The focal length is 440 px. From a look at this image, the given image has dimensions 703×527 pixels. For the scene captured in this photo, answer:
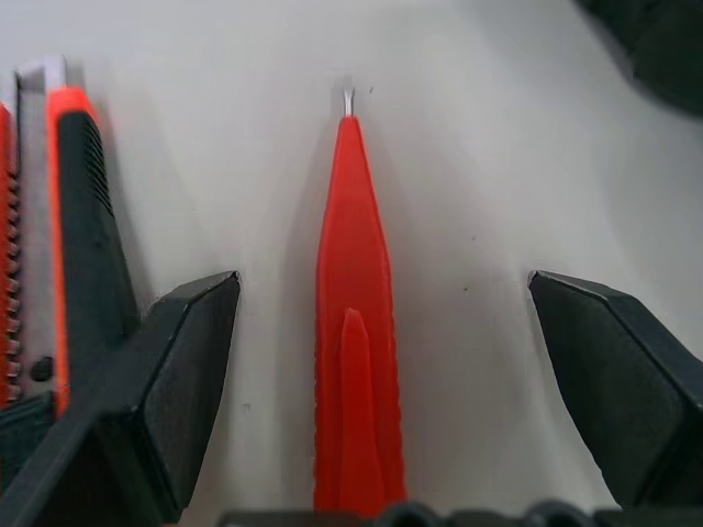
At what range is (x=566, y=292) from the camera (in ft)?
0.28

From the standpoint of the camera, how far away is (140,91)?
12.6cm

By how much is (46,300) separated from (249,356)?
48 mm

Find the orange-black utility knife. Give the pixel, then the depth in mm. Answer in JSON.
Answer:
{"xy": [76, 219], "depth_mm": 98}

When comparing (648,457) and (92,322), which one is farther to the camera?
(92,322)

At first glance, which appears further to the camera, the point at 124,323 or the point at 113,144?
the point at 113,144

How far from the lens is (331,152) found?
0.12 metres

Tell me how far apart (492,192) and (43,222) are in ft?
0.37

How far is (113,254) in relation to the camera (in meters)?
0.10

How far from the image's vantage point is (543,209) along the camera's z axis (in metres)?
0.11

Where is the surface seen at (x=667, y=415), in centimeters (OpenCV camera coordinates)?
(4.4, 2.1, 6.0)

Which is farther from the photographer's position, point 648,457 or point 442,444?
point 442,444

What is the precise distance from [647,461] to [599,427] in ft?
0.04

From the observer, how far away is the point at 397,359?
0.316ft

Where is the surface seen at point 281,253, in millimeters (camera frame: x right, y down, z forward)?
(-17, -3, 106)

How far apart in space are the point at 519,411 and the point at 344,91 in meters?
0.10

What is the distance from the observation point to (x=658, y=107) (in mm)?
126

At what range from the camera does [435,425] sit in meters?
0.09
